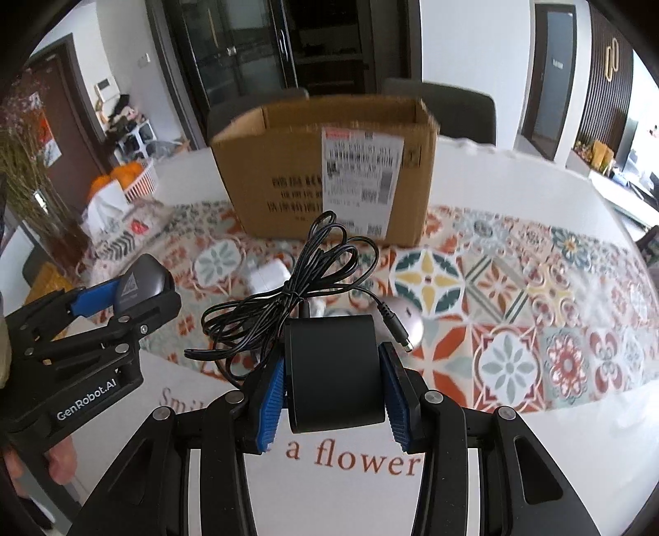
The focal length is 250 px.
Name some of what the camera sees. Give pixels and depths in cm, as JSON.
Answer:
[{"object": "black power adapter", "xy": [333, 373], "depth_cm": 10.2}, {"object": "patterned tablecloth", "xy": [515, 330], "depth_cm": 22.5}]

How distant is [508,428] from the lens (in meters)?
0.055

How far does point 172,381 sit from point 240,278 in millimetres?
154

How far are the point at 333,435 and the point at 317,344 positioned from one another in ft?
0.448

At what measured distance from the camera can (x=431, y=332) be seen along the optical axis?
239 millimetres

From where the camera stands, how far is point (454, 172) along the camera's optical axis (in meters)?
0.404

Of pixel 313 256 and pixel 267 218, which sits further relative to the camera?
pixel 267 218

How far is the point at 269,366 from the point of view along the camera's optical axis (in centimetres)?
9.4

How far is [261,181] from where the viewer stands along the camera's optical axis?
0.823 feet

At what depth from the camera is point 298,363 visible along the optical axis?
0.103 m

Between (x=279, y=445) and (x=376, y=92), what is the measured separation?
1725 mm

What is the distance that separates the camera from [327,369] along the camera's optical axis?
103 mm

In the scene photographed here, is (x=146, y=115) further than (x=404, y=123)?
Yes

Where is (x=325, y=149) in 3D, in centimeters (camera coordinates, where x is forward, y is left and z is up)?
(20.7, 0.7, 12.2)

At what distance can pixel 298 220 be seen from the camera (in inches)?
11.50

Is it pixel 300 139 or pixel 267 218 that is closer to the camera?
pixel 300 139

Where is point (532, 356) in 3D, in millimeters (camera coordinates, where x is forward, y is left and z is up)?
(203, -214, -78)

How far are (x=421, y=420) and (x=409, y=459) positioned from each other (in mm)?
153
